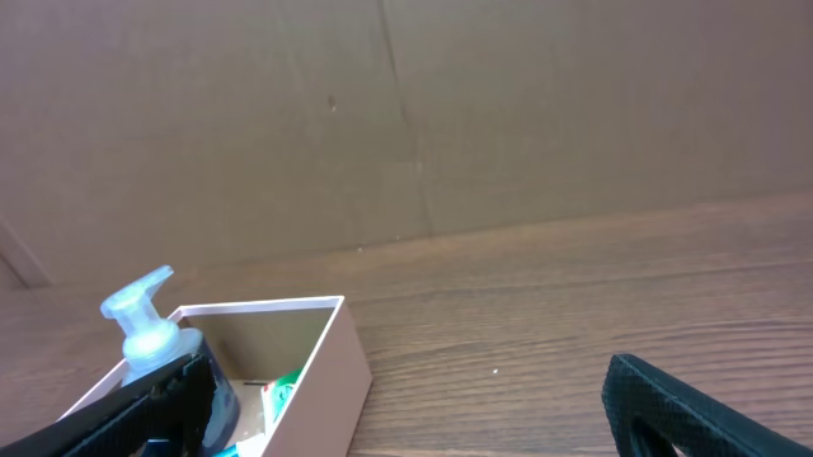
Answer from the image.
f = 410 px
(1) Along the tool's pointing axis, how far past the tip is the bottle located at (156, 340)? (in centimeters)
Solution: approx. 18.8 cm
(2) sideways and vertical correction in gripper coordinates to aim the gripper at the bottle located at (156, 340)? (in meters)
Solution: 0.199 m left / 0.149 m down
